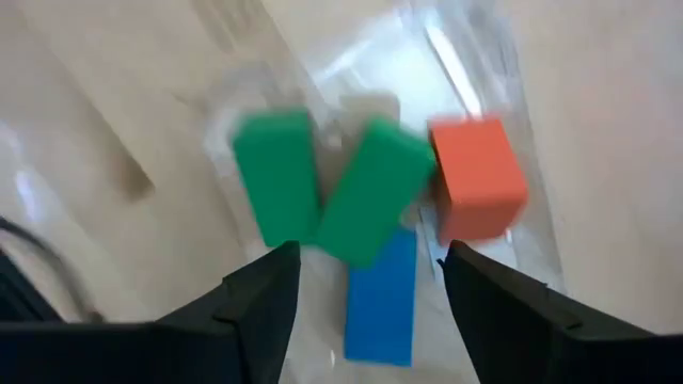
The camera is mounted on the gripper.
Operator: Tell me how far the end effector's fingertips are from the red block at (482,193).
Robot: 1.9 inches
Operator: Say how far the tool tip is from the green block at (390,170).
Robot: 1.4 inches
